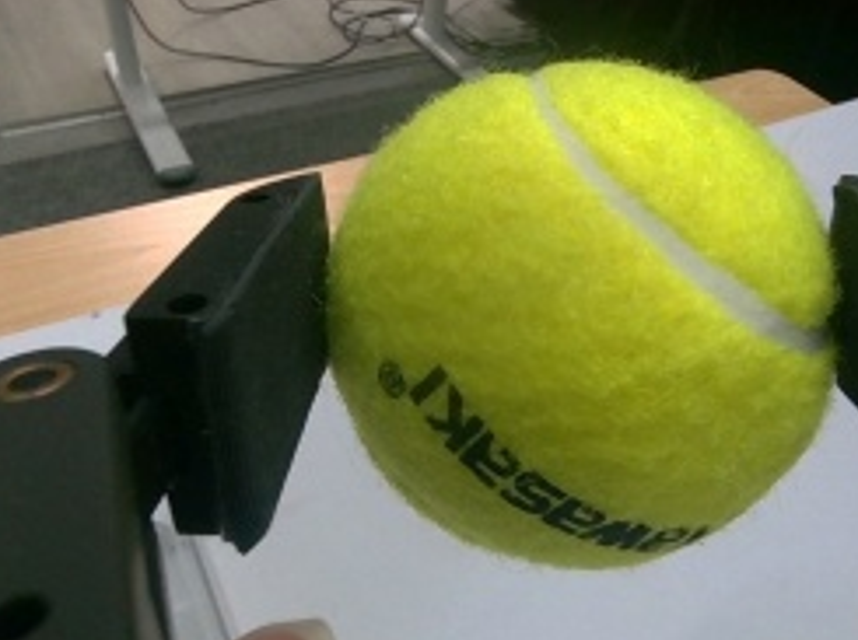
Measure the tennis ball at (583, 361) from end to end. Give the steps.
Real size ≈ 6.4 cm
Edges: (583, 64), (583, 564)
Size in the image = 564 - 64 = 500 px
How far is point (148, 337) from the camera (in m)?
0.075
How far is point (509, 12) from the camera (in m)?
2.306
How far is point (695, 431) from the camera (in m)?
0.088
